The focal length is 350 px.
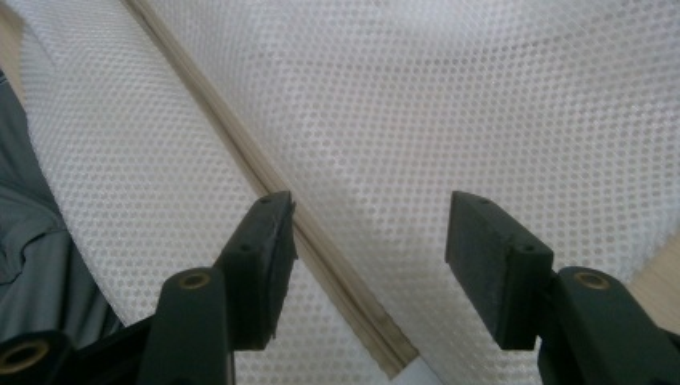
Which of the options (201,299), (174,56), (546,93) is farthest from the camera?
(174,56)

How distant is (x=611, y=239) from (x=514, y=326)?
0.328ft

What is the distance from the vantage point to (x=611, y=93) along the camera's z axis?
0.157 meters

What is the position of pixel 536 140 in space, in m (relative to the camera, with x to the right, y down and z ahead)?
(0.091, -0.024, 0.160)

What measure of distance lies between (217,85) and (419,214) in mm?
124

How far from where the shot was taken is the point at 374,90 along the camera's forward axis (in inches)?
6.84

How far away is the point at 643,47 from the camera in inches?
5.97

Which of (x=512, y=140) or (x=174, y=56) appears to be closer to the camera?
(x=512, y=140)

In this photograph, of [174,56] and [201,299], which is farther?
[174,56]

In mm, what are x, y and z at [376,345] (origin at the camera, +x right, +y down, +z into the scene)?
(14, 60, 136)

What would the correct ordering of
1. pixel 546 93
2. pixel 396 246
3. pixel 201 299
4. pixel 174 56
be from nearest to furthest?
pixel 201 299, pixel 396 246, pixel 546 93, pixel 174 56

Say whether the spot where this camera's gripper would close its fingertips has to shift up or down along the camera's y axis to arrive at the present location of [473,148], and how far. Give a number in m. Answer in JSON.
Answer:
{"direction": "up", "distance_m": 0.027}

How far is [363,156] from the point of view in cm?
16.2

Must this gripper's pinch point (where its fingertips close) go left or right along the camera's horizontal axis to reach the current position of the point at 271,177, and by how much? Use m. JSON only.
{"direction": "left", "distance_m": 0.041}

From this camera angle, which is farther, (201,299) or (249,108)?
(249,108)

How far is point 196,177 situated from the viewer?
16.3cm

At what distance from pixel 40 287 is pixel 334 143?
0.197 m

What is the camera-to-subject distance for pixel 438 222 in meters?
0.149

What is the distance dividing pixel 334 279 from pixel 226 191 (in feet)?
0.208

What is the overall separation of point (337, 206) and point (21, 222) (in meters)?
0.220

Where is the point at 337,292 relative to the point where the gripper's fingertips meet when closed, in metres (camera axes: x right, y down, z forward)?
(-0.010, 0.035, 0.032)

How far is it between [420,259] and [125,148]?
14.9cm

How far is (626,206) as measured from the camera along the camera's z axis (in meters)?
0.142

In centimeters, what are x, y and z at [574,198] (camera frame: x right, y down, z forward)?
(10.0, 0.3, 14.8)

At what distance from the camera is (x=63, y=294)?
0.207 metres

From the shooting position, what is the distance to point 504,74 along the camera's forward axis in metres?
0.171

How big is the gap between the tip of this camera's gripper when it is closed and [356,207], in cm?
3.9
